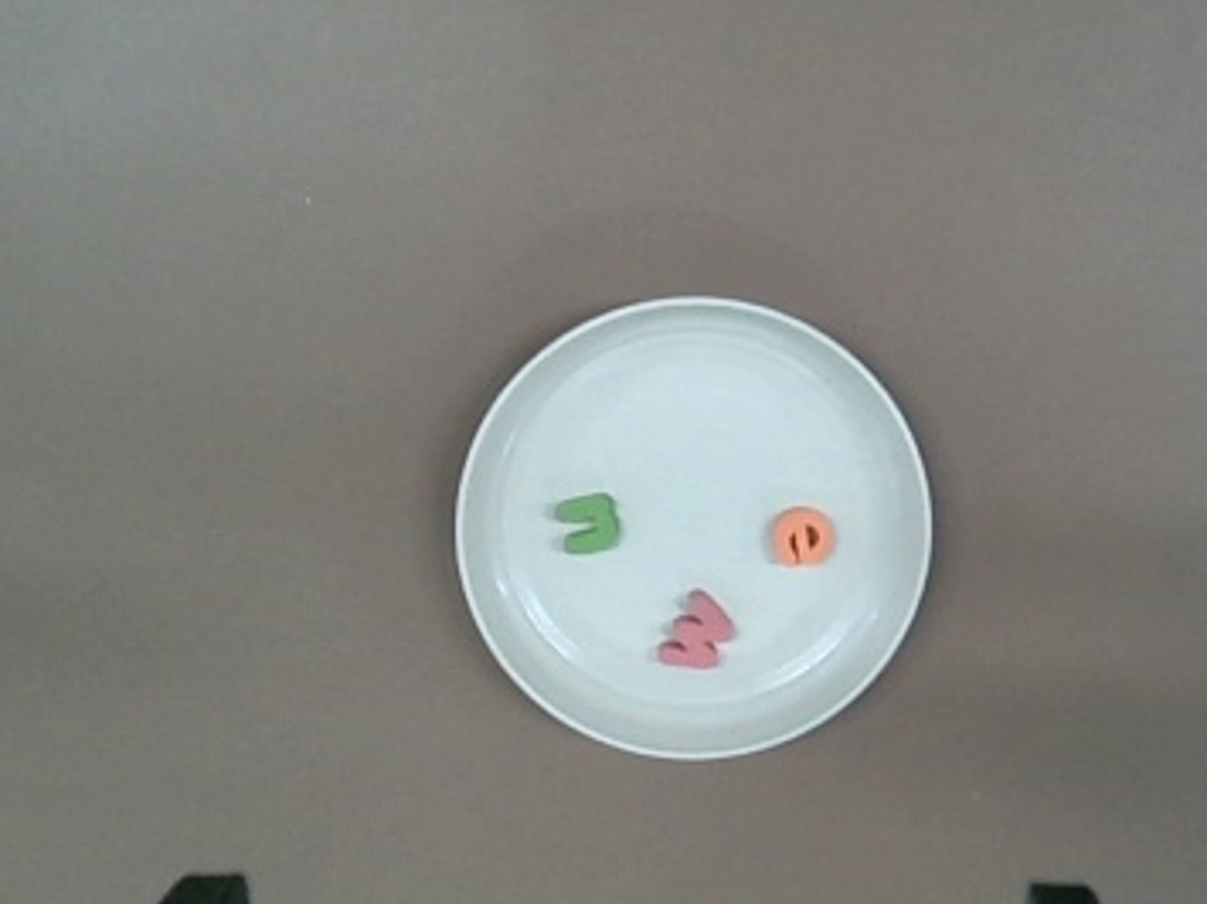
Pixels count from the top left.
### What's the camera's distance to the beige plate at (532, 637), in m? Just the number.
0.572

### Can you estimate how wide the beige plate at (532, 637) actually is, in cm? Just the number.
20.0

